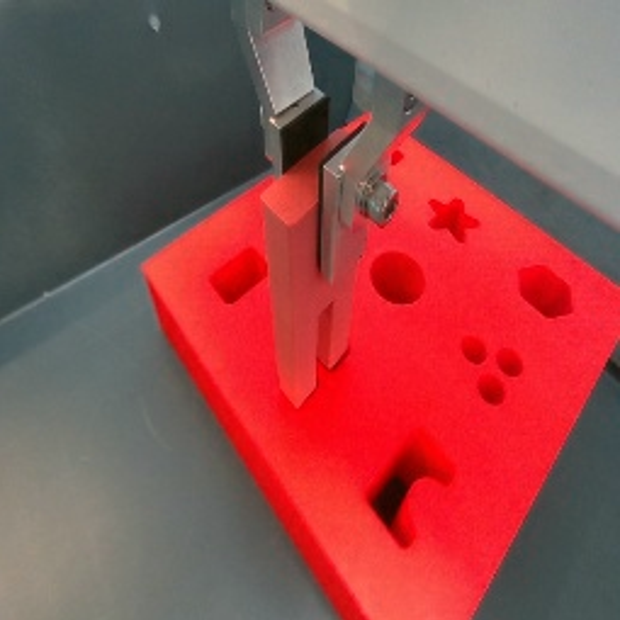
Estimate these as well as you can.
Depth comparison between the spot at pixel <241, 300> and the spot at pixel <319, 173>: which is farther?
spot at pixel <241, 300>
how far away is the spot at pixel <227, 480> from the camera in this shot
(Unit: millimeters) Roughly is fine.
229
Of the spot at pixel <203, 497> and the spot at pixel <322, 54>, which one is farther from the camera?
spot at pixel <322, 54>
